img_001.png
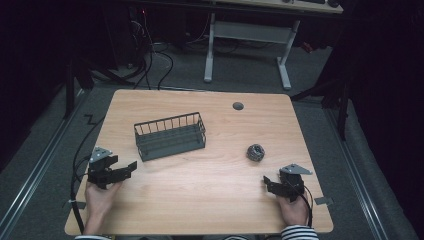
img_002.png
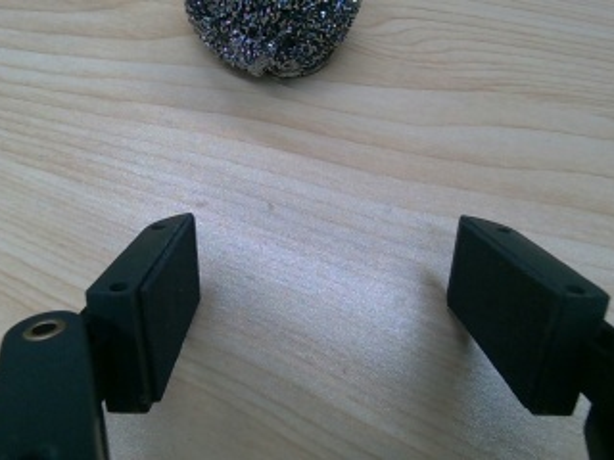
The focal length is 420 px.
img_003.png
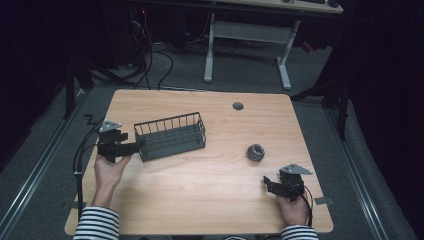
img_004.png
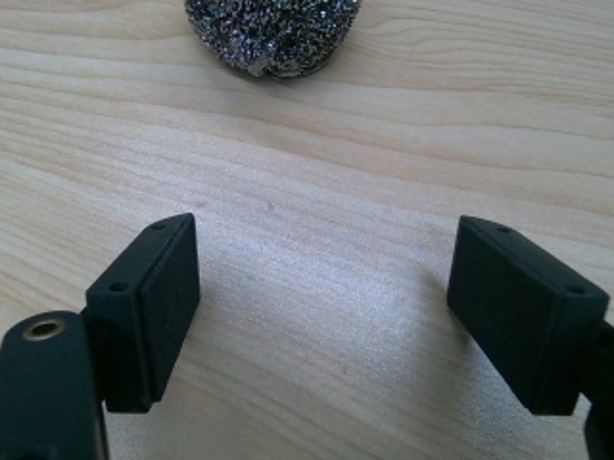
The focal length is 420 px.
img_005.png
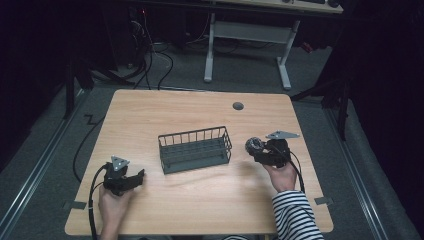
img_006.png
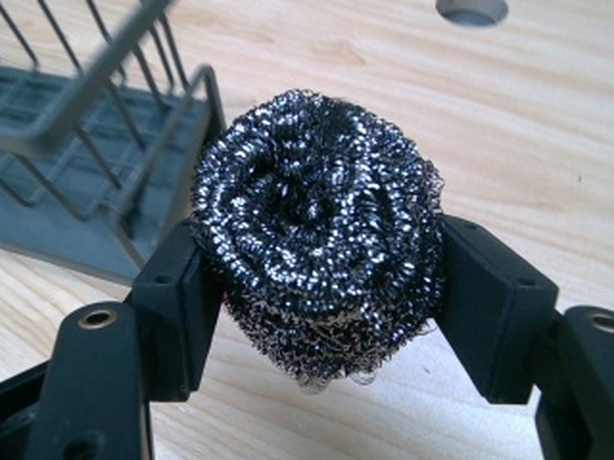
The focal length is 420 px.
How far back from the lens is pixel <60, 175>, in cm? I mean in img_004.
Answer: approx. 12.0 centimeters
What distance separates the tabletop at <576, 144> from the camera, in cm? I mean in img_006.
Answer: approx. 22.9 centimeters
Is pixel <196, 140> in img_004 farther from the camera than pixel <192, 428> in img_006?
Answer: no
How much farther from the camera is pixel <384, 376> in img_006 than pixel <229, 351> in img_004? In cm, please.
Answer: 7.2 centimeters
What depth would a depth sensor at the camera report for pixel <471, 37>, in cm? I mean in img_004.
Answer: approx. 15.7 centimeters
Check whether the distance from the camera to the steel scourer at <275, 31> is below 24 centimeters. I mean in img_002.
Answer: yes
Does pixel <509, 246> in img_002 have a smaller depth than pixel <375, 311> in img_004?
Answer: yes
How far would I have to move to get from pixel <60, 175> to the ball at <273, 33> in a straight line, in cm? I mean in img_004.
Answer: approx. 7.5 centimeters
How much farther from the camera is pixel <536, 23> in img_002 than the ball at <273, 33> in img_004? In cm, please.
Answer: 4.2 centimeters
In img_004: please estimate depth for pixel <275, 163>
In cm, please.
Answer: approx. 12.5 centimeters
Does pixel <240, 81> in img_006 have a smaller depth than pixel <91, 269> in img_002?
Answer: no
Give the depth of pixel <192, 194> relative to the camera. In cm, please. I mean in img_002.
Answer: approx. 11.9 centimeters
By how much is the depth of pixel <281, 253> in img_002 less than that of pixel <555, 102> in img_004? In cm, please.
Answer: 3.2 centimeters
